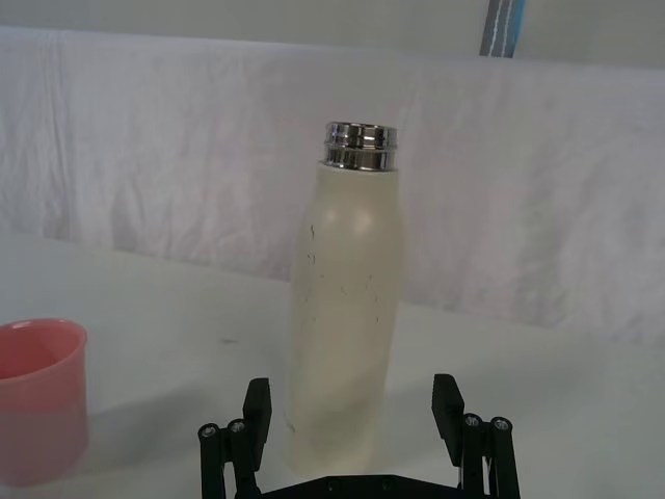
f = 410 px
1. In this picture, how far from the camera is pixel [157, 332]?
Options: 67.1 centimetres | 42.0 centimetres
42.0 centimetres
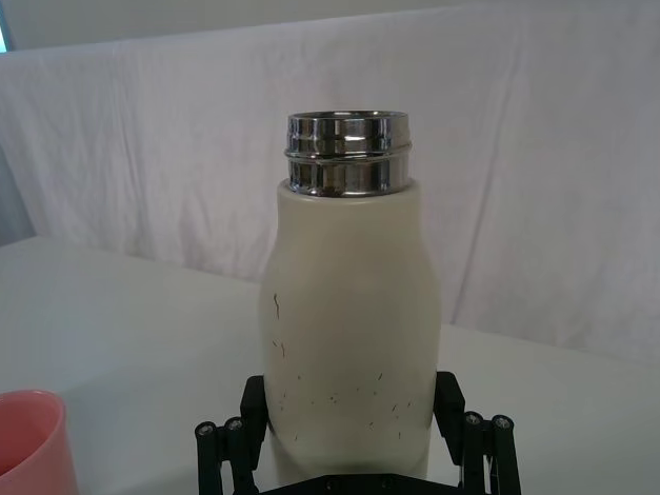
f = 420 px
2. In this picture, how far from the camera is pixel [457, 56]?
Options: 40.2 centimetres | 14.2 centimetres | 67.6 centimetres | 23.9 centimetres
40.2 centimetres
